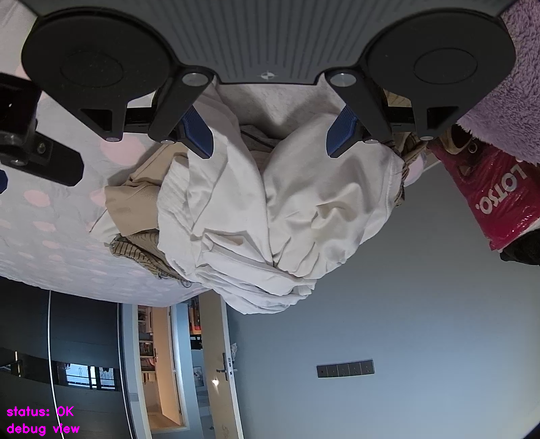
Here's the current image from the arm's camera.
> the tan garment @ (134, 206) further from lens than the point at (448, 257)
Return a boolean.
false
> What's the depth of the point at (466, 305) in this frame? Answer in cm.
89
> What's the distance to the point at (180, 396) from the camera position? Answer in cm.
281
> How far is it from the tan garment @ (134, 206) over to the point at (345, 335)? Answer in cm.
142
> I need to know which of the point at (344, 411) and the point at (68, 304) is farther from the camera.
point at (68, 304)
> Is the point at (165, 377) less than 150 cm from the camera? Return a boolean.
false
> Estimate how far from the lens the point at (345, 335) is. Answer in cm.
135
